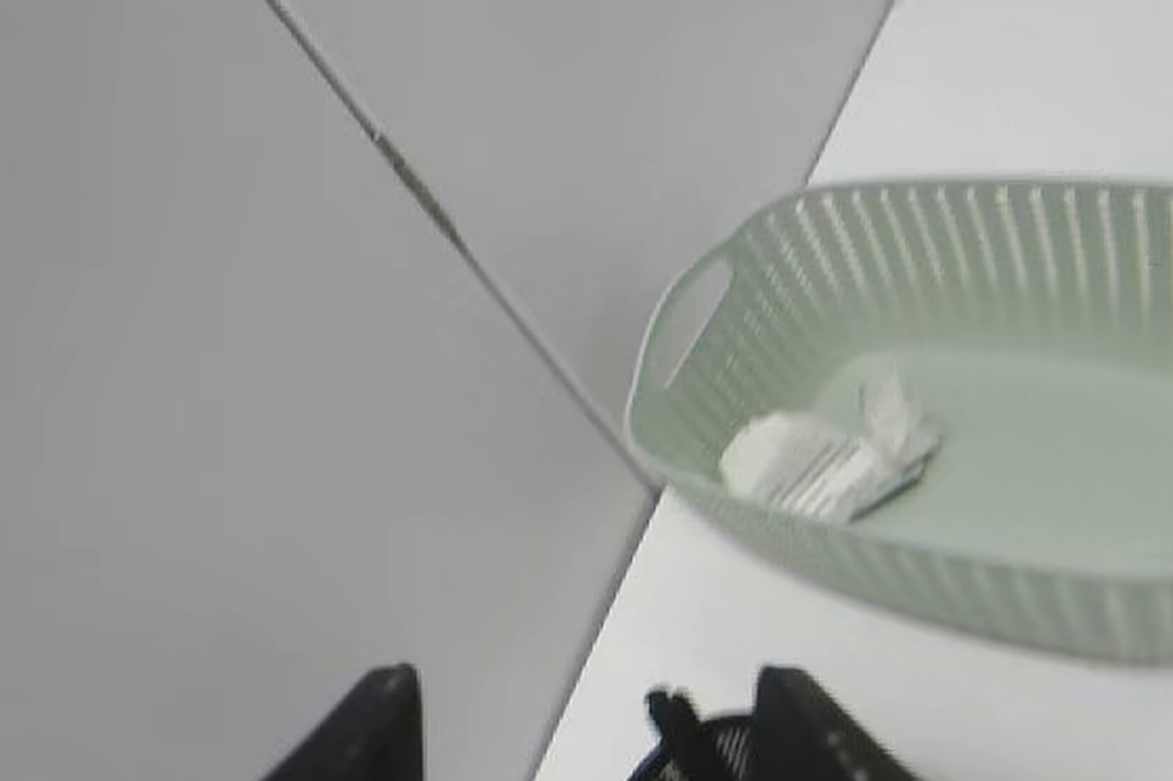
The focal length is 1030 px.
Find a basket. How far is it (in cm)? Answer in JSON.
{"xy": [1046, 315], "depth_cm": 40.5}
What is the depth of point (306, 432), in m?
0.33
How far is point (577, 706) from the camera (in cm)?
42.9
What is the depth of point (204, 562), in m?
0.30
